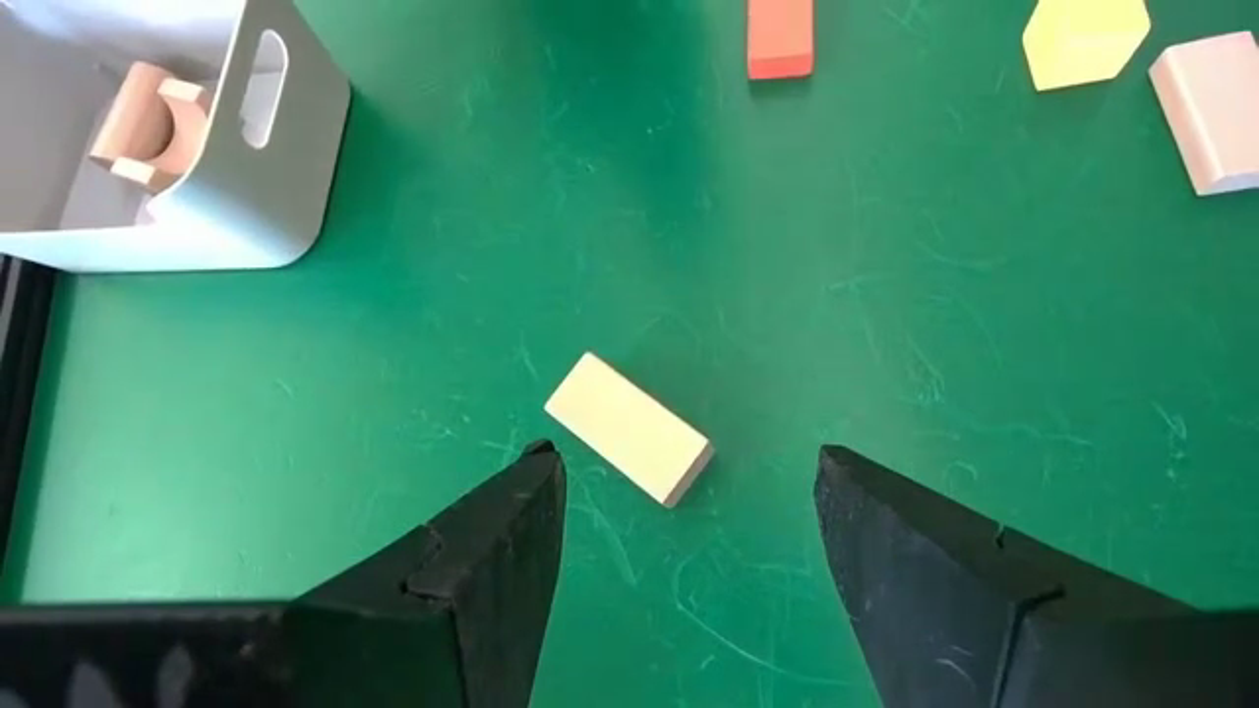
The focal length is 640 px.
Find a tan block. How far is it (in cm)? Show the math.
Location: (630, 427)
Edge pixels: (605, 459), (655, 398)
Span in the image = √((655 − 605)² + (459 − 398)²) = 79 px
Physical span ≈ 3.0 cm
Depth = focal length × physical span / span in the image = 640 × 3.0 / 79 = 24.3 cm
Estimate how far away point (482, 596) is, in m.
0.066
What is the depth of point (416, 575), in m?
0.062
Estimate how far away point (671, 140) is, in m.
0.305
